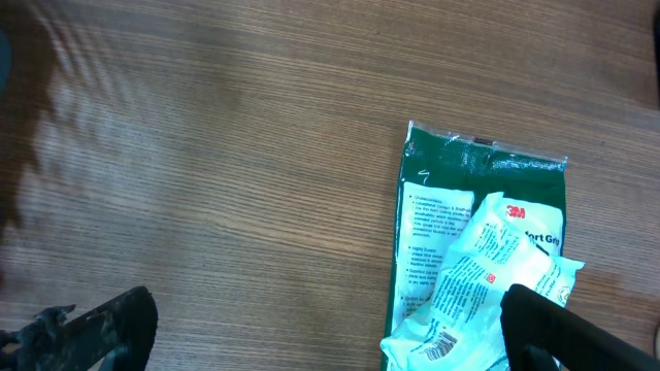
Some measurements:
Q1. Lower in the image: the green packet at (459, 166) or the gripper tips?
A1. the gripper tips

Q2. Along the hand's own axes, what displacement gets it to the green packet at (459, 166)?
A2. 9.6 centimeters right, 2.4 centimeters down, 16.0 centimeters forward

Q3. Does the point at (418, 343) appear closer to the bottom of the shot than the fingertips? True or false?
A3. true

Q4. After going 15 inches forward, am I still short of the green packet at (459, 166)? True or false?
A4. false

